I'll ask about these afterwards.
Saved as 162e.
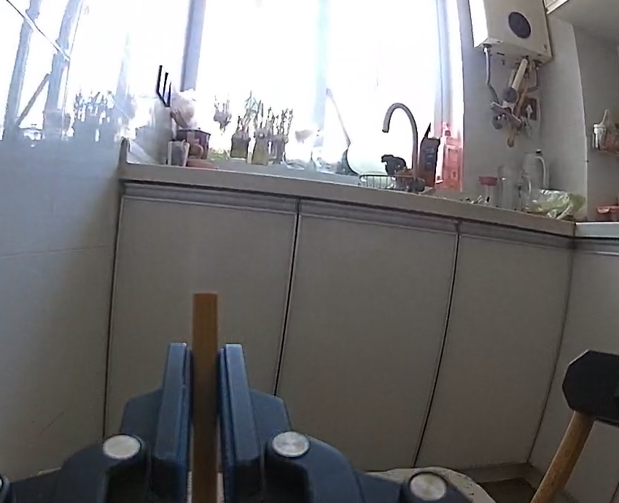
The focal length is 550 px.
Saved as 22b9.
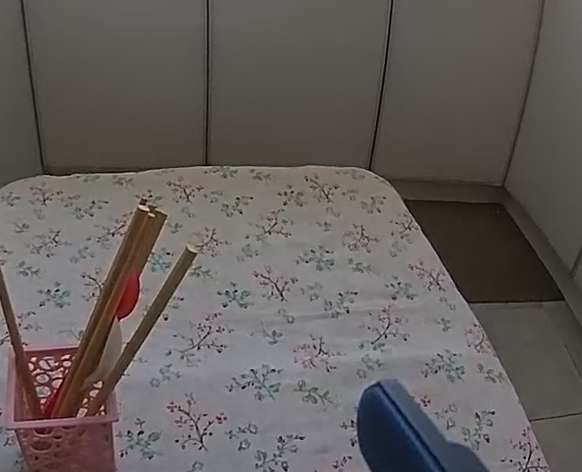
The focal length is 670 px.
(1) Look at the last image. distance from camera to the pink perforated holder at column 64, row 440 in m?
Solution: 0.33 m
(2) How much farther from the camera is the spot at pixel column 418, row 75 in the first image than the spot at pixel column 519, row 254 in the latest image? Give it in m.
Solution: 0.39 m
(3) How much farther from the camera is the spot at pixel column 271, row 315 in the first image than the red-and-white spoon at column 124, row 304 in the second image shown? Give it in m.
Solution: 0.63 m
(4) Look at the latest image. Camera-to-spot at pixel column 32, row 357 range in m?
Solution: 0.37 m
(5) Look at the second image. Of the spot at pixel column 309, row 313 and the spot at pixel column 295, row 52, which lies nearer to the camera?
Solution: the spot at pixel column 309, row 313
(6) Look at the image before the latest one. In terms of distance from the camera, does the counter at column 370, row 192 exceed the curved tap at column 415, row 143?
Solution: no
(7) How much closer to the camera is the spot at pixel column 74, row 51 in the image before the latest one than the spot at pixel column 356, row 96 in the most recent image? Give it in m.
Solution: 0.65 m
